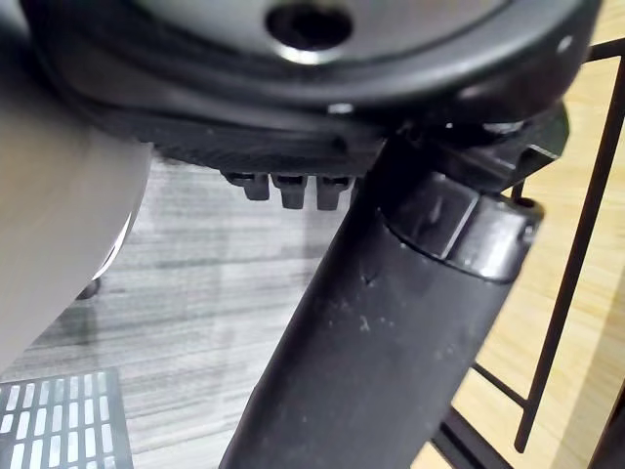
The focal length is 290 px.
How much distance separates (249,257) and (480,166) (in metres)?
0.650

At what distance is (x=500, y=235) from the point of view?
2.16 inches

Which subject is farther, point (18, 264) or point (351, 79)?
point (18, 264)

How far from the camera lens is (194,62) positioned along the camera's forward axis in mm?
49

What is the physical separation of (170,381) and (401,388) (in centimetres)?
81.8

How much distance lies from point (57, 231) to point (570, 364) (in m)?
0.523

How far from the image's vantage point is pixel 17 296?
0.281 ft

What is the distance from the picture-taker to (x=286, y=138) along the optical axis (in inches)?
2.52

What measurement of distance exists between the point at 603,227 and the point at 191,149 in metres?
0.435

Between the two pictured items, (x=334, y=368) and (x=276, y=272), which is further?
(x=276, y=272)

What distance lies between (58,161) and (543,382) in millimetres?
555

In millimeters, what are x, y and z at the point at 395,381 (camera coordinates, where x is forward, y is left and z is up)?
(61, -15, -27)

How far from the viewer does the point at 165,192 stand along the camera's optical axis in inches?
22.52

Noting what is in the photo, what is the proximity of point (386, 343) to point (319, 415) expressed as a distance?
2.1cm

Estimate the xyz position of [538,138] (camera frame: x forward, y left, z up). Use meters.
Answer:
(0.058, -0.043, 0.022)

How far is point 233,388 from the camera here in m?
0.781

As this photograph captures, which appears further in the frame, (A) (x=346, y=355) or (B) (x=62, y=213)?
(B) (x=62, y=213)

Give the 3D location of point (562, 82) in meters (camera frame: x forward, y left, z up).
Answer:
(0.050, -0.041, 0.029)

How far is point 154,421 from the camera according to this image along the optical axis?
738 mm

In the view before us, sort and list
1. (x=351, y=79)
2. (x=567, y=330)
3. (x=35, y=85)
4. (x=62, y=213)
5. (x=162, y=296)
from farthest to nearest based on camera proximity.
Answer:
(x=162, y=296)
(x=567, y=330)
(x=62, y=213)
(x=35, y=85)
(x=351, y=79)

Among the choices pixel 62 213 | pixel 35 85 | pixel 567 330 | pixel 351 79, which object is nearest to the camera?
pixel 351 79

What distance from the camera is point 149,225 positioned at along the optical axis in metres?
0.583

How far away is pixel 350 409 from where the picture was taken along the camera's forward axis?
0.202ft
